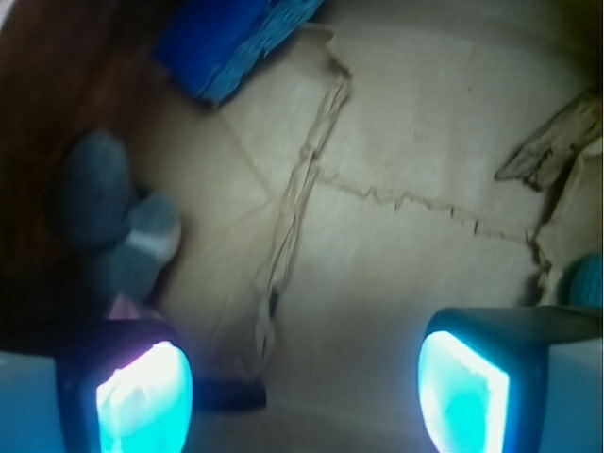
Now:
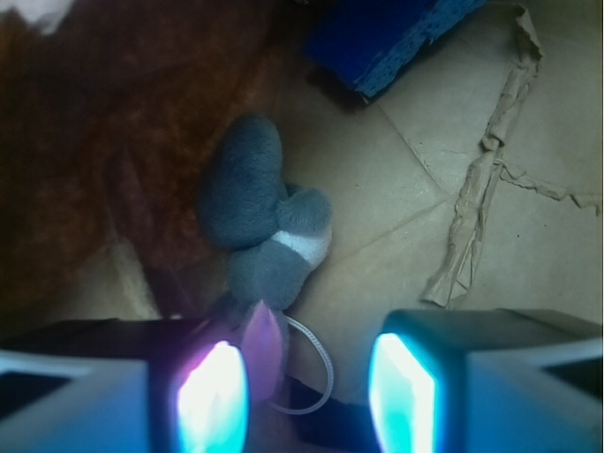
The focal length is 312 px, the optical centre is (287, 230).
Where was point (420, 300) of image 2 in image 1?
[250, 286]
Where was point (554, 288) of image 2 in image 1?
[358, 269]
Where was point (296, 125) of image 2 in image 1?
[147, 130]
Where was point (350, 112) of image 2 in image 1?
[195, 119]
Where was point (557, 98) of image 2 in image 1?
[369, 109]
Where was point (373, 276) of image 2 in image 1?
[215, 266]
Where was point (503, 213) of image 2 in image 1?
[318, 210]
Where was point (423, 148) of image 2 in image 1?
[256, 153]
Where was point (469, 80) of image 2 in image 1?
[296, 92]
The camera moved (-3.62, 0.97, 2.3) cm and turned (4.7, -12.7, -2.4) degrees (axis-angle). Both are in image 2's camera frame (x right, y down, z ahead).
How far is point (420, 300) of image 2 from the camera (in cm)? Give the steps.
Match in image 1: (250, 286)
Lens distortion: small
Without the rotation = (250, 286) rotated by (-4.7, 12.7, 2.4) degrees = (317, 313)
Parallax in x = 317 - 420 = -103 px
Pixels from centre = 317 - 287 = 30 px
Depth = (focal length * move right - pixels from centre * move ahead) / parallax = (312 * (-3.62) - 30 * 2.3) / (-103) = (-1129.44 - 69) / (-103) = -1198.44 / (-103) = 11.6 cm
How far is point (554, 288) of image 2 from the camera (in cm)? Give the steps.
Match in image 1: (358, 269)
Lens distortion: too large to triangulate
Depth ≈ 10.5 cm
